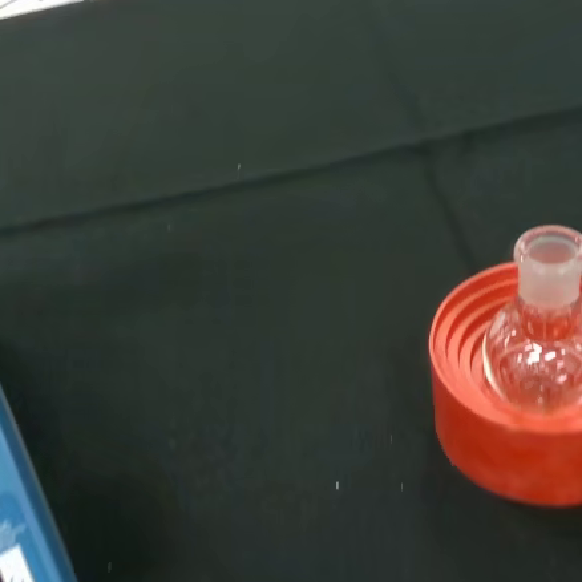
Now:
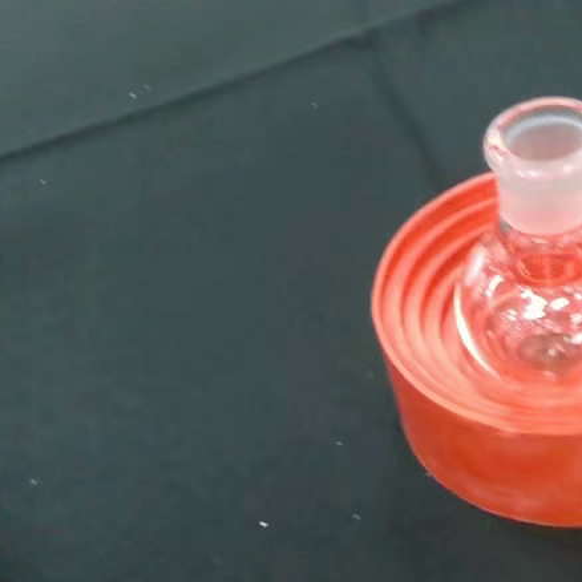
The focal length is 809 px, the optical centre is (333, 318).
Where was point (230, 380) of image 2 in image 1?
[312, 388]
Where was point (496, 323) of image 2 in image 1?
[508, 363]
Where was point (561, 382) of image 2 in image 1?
[546, 406]
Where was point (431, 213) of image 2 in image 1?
[470, 286]
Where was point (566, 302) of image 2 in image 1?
[555, 355]
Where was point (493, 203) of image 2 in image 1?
[513, 284]
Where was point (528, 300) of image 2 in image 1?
[530, 351]
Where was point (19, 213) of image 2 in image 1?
[151, 251]
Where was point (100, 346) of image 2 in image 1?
[216, 354]
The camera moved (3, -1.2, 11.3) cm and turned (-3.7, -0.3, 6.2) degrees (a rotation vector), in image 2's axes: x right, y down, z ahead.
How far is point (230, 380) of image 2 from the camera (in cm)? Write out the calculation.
Same point in image 1: (312, 388)
Lens distortion: small
Corrected for the turn = (312, 388) rotated by (3.7, 0.3, -6.2) degrees = (321, 337)
Shift in x = 321 − 230 = 91 px
Pixels from centre = 321 − 333 = -12 px
Depth = (focal length × move right − pixels from centre × move ahead) / shift = (809 × 3 − (-12) × 11.3) / 91 = (2427 − (-135.6)) / 91 = 2562.6 / 91 = 28.2 cm
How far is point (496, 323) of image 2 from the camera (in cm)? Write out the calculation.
Same point in image 1: (508, 363)
Lens distortion: small
Corrected for the turn = (508, 363) rotated by (3.7, 0.3, -6.2) degrees = (513, 291)
Shift in y = 291 − 323 = -32 px
Pixels from centre = 291 − 318 = -27 px
Depth = (focal length × move down − pixels from centre × move ahead) / shift = (809 × (-1.2) − (-27) × 11.3) / (-32) = (-970.8 − (-305.1)) / (-32) = -665.7 / (-32) = 20.8 cm
